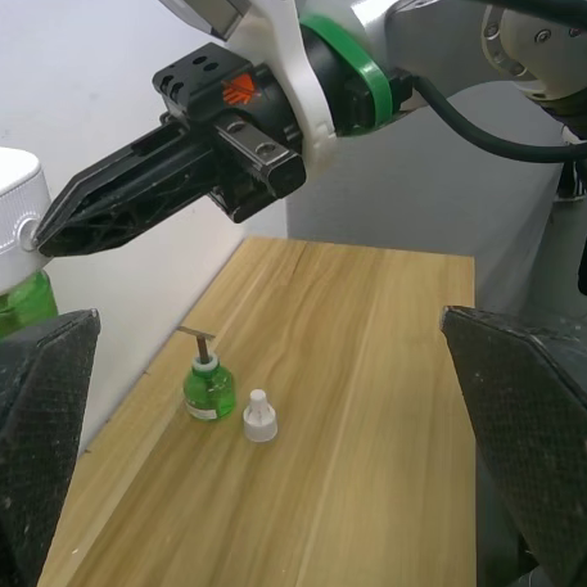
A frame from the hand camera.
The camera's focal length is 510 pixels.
Q: After turning this image a quarter turn counterclockwise, is the small white cap at 258,418 above or below the green liquid bottle at 0,312?
Options: below | above
A: above
Q: In a NumPy image array indexed as img[row, col] with row 0 at the top, is the row index of the green liquid bottle at 0,312 smaller than that of the small white cap at 258,418?
Options: yes | no
A: yes
Q: Ranking the objects by how close they appear to the image's bottom edge, closest first, does the green liquid bottle at 0,312 rank above the small white cap at 258,418?
Options: yes | no
A: no
Q: To shift a zoomed-in viewing window from the small white cap at 258,418 over to the green liquid bottle at 0,312, would the window move right or left?
Options: right | left
A: left
